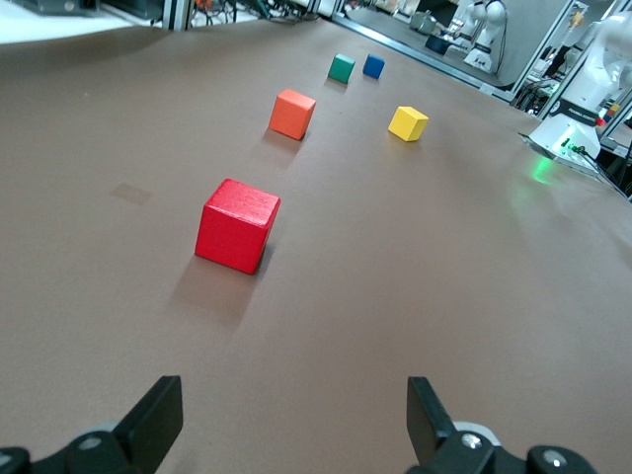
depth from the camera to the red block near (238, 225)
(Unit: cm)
Seen from the camera, the red block near (238, 225) lies at a depth of 28.5cm.
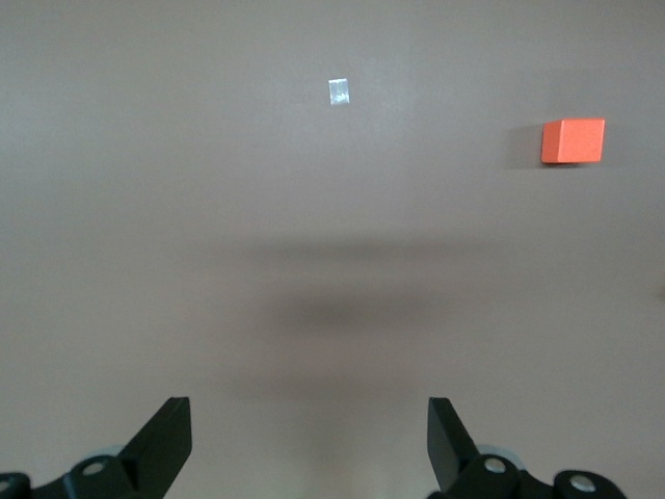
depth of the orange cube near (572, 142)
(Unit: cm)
Seen from the camera, the orange cube near (572, 142) lies at a depth of 46.6cm.
